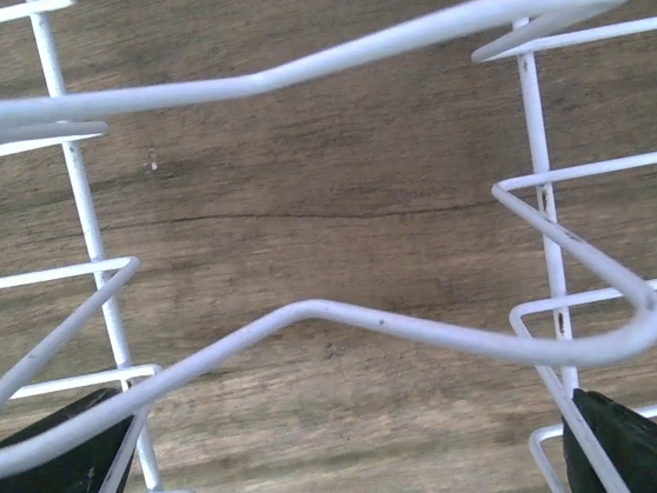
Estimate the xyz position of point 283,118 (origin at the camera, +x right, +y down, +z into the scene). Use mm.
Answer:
(-13, -36, 131)

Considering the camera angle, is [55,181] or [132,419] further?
[55,181]

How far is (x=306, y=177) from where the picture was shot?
13.2cm

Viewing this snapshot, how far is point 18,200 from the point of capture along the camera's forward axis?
13.6cm

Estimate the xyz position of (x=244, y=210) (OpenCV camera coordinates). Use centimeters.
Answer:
(-2.4, -1.1, 13.3)

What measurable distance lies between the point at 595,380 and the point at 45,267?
0.547 ft

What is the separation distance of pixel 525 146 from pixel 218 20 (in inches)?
3.66

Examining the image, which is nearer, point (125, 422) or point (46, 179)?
point (125, 422)

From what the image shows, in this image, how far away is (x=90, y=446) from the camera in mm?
81

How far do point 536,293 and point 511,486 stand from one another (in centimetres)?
6.0

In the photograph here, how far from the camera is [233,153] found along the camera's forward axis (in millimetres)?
132

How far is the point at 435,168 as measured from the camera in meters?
0.130

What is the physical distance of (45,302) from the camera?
0.454 feet

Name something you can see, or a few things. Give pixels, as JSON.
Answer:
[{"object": "rack", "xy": [320, 312]}]

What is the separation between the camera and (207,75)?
130 millimetres

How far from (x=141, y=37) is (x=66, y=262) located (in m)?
0.069

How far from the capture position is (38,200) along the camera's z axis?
0.136 m
